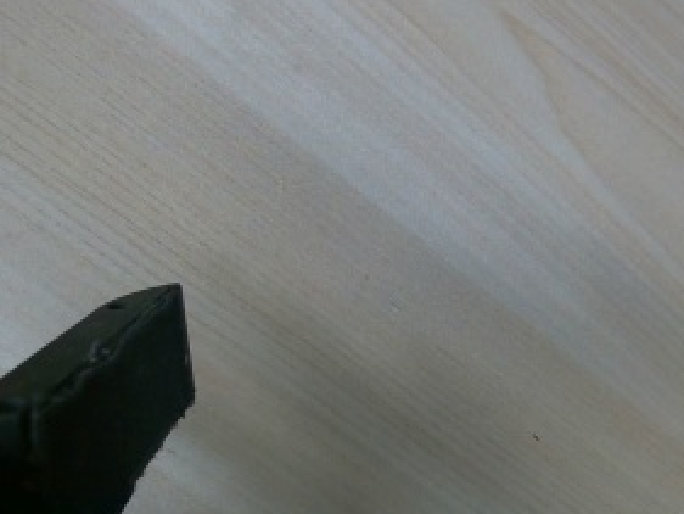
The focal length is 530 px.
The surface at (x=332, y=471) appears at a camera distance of 12.9 cm.
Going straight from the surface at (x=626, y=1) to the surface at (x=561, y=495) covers 15.1 cm.
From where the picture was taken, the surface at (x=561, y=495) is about 13.6 cm away.
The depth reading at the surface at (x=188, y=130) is 13.6 cm.
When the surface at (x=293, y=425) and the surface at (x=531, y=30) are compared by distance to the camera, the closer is the surface at (x=293, y=425).
